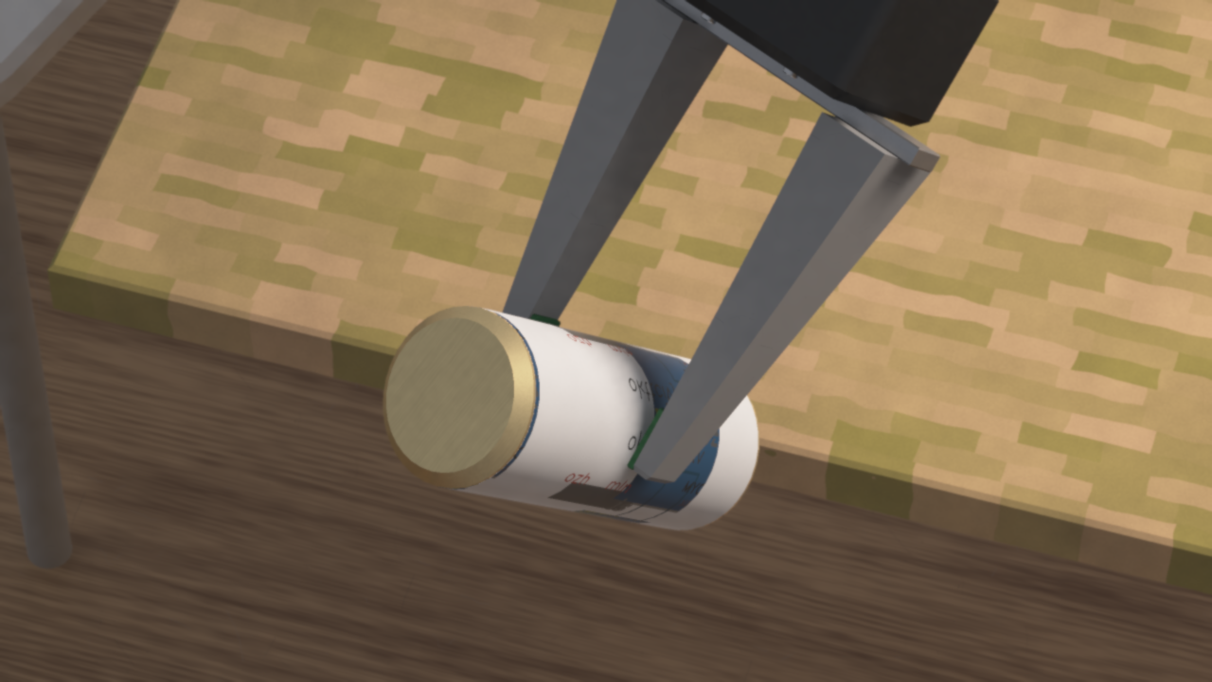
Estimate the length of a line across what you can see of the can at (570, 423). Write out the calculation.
True size ~ 5.2 cm
Edges: (555, 508), (587, 335)
Size in pixels = sqrt((587 - 555)**2 + (508 - 335)**2) = 176 px
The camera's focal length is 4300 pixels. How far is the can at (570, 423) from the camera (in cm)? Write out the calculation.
Depth = focal length * true size / size in pixels = 4300 * 5.2 / 176 = 127.0 cm
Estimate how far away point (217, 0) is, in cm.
176.4
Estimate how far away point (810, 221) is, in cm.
124.4
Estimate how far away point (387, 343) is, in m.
1.658
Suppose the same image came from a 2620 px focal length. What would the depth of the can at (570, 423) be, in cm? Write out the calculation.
Depth = focal length * true size / size in pixels = 2620 * 5.2 / 176 = 77.4 cm
